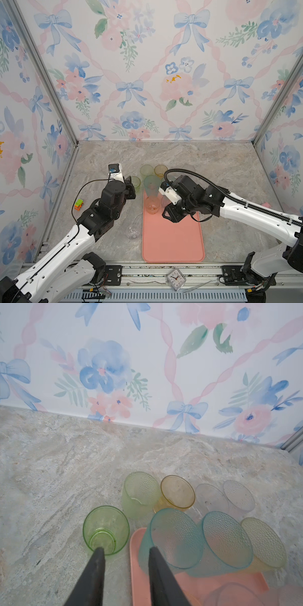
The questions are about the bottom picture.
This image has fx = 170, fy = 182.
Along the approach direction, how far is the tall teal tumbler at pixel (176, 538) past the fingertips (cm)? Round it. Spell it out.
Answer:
eleven centimetres
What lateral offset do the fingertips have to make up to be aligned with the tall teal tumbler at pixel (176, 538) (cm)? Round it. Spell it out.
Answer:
right by seven centimetres
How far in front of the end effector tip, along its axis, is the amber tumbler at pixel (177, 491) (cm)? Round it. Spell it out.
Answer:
twenty-four centimetres
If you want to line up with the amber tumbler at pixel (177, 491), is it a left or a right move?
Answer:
right
